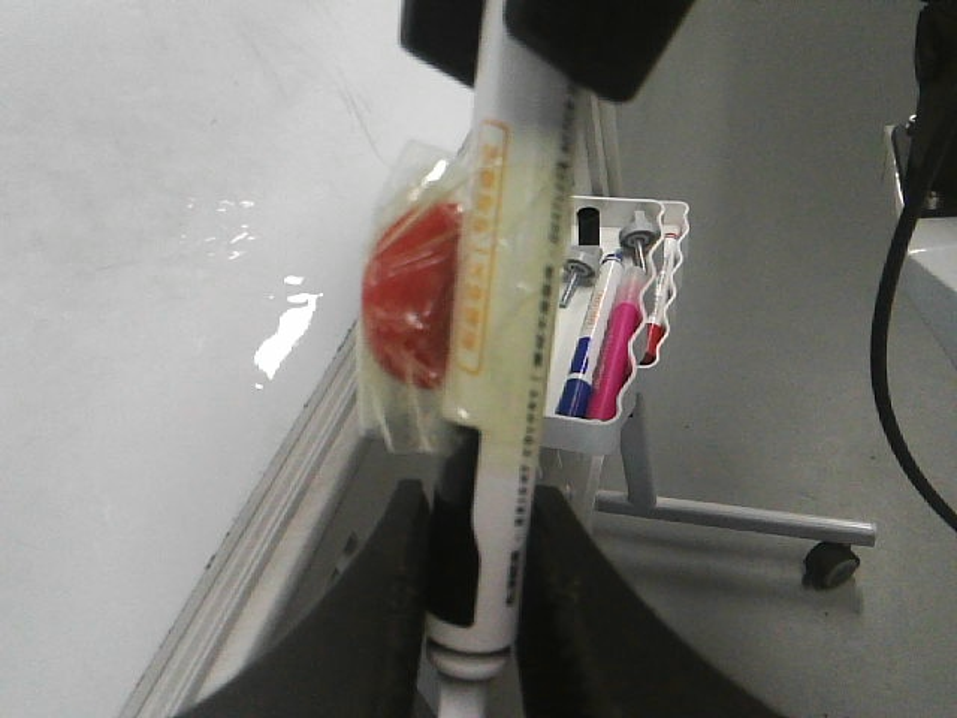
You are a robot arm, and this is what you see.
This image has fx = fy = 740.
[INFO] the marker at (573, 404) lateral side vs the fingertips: right
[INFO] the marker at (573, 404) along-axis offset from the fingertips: 26 centimetres
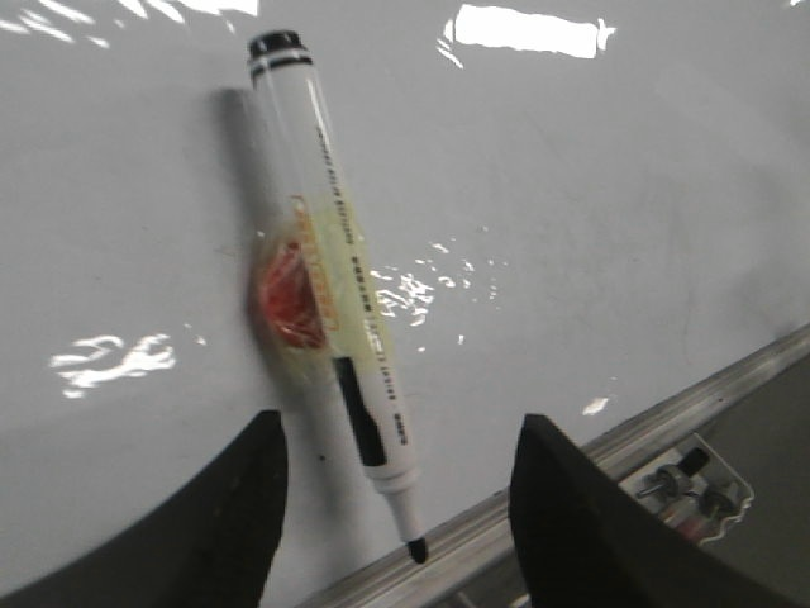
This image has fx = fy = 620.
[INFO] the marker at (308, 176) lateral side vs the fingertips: left
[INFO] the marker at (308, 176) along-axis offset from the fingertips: 5 centimetres
